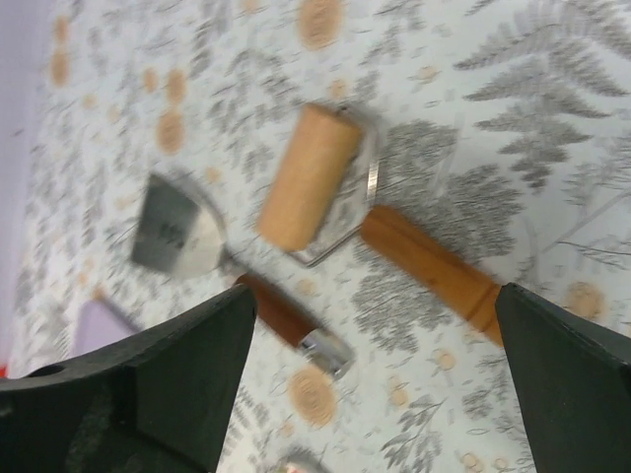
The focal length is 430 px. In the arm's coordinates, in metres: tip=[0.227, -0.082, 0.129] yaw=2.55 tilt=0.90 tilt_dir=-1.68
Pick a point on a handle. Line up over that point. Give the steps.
Handle: pixel (464, 288)
Where the gripper would land: (482, 252)
Offset right in the picture ≈ 0.000 m
Offset up in the picture ≈ -0.017 m
Picture right, in the arm's axes = (cos(yaw), sin(yaw)) = (cos(2.55), sin(2.55)) = (-0.830, 0.558)
Picture up, in the arm's axes = (-sin(yaw), cos(yaw)) = (-0.558, -0.830)
Move = offset right × picture right + offset up × picture up = 0.000 × (-0.830, 0.558) + (-0.017) × (-0.558, -0.830) = (0.009, 0.014) m
New position = tip + move = (0.227, -0.082) + (0.009, 0.014) = (0.236, -0.068) m
Distance to move = √(0.009² + 0.014²) = 0.017 m
Already lined up (within 0.02 m)? 0.017 < 0.02, so yes
